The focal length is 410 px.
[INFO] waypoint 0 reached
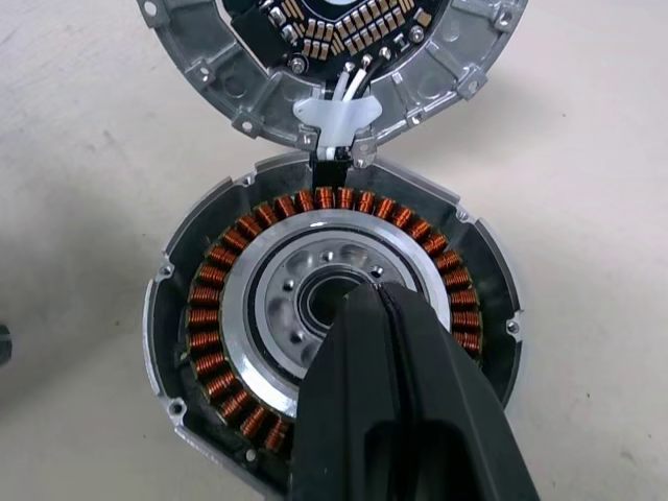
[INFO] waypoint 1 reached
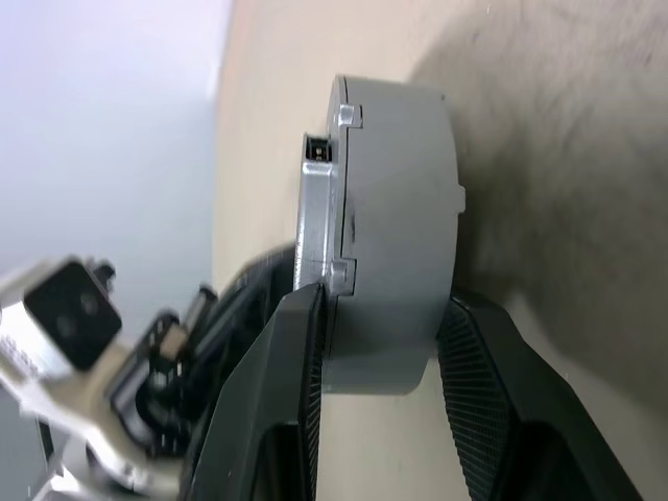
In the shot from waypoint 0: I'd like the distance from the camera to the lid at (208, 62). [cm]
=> 10.4 centimetres.
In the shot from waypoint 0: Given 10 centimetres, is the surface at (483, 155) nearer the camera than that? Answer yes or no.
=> No.
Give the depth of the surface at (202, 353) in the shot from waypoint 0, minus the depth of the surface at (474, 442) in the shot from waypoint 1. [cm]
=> 3.0 centimetres.
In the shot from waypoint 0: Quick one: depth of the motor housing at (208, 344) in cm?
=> 10.3 centimetres.
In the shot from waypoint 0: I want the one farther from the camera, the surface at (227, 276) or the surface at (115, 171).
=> The surface at (115, 171).
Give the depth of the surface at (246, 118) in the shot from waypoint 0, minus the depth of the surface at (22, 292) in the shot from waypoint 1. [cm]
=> -3.9 centimetres.
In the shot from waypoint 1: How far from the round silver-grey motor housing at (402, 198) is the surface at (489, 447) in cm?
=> 4.7 centimetres.
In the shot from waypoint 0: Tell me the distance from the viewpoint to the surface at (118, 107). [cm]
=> 16.4 centimetres.
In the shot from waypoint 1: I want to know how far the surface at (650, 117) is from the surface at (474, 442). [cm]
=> 6.7 centimetres.
